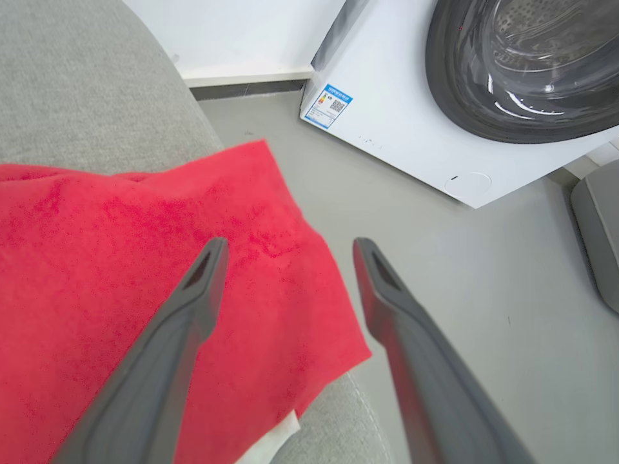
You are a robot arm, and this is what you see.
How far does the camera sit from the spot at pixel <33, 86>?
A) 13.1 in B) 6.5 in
B) 6.5 in
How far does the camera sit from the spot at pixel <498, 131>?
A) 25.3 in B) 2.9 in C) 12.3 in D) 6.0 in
A) 25.3 in
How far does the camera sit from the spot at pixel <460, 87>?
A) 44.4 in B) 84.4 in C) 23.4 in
C) 23.4 in
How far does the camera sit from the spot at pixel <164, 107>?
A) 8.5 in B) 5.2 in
A) 8.5 in
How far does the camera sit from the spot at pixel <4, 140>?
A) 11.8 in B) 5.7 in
B) 5.7 in
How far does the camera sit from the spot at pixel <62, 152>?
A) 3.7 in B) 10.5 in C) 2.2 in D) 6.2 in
D) 6.2 in
